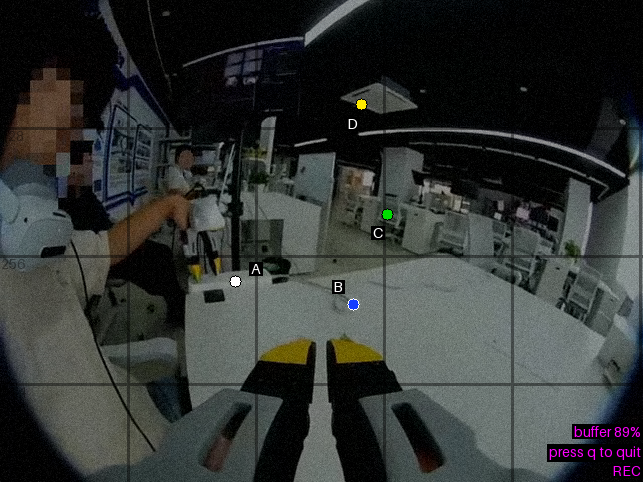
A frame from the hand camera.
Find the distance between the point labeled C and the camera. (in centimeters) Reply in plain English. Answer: The distance from the camera to the point labeled C is 384 centimetres.
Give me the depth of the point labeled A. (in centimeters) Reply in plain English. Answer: From where the picture was taken, the point labeled A is about 50 centimetres away.
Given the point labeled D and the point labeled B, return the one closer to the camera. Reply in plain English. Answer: Of the point labeled D and the point labeled B, the one in front from the camera's view is the point labeled B.
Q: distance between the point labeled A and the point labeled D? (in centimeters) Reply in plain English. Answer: The point labeled A and the point labeled D sit about 355 centimetres from each other.
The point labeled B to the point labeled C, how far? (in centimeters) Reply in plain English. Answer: The direct distance between the point labeled B and the point labeled C works out to 362 centimetres.
